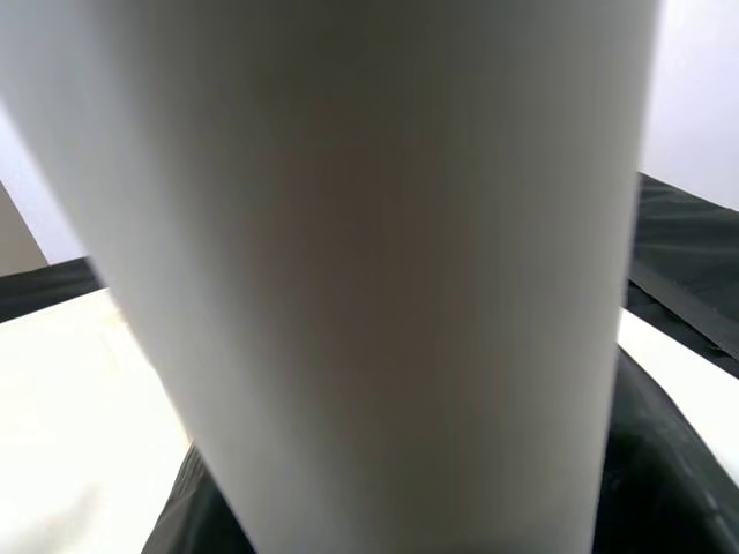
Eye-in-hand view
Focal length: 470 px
(1) So how far is the point at (x=471, y=201) from the point at (x=253, y=192)? Report lengths in inches. Return JSON.
Solution: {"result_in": 0.8}
(2) Distance, the point at (x=492, y=309) to the point at (x=129, y=31)? Report lengths in inches. Return JSON.
Solution: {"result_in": 1.7}
(3) Tell me how far into the scene the point at (x=411, y=344) sits, measured from the camera. Report lengths in inches. Return JSON.
Solution: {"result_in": 1.9}
(4) Give me the direct distance from the point at (x=508, y=97) to the point at (x=192, y=494). Report lengths in inches. Return JSON.
Solution: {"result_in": 2.4}
